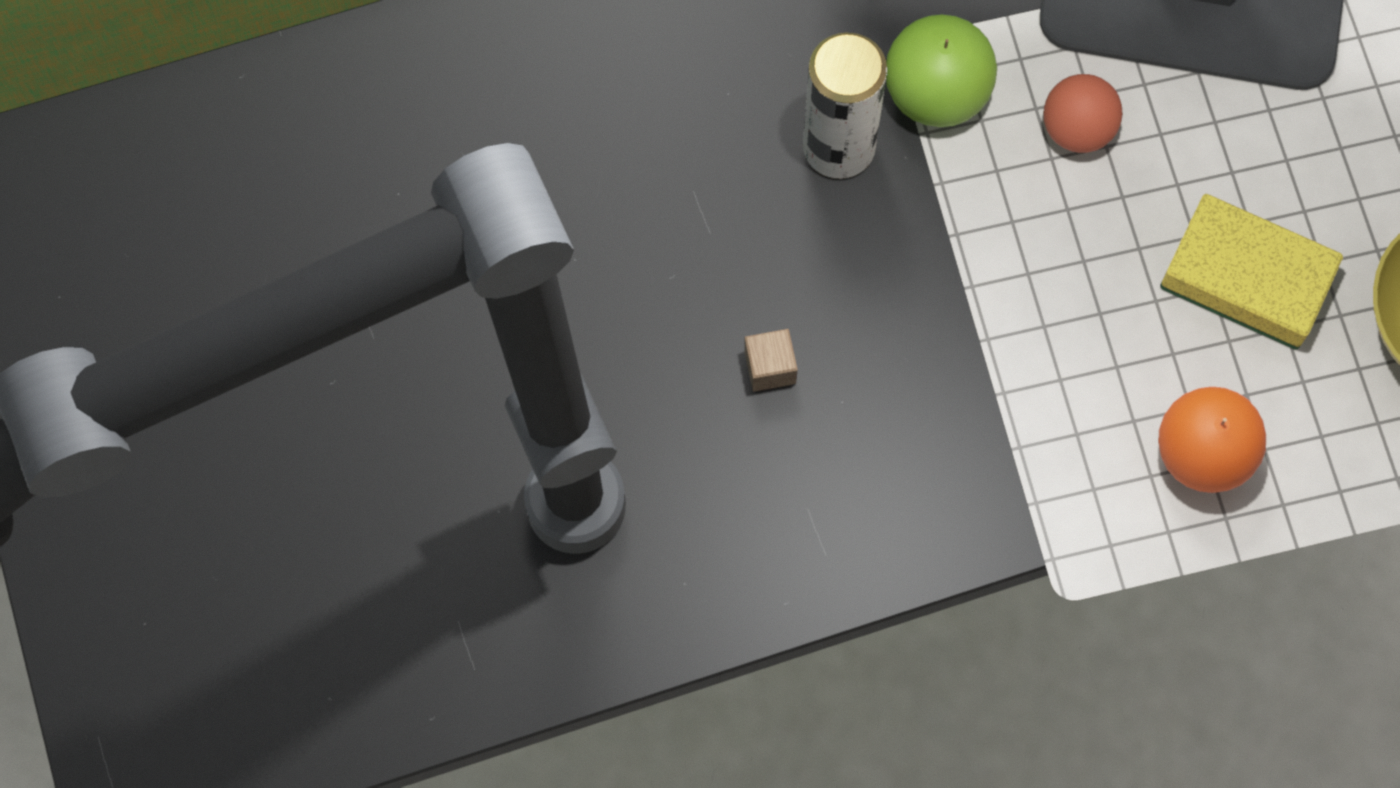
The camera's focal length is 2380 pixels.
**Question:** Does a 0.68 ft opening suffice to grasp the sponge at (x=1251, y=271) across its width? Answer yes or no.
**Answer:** Yes

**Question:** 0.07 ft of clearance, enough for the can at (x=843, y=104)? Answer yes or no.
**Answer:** No

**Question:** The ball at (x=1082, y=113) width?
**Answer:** ~0.2 ft

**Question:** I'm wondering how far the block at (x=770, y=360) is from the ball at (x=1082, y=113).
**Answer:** ~0.9 ft

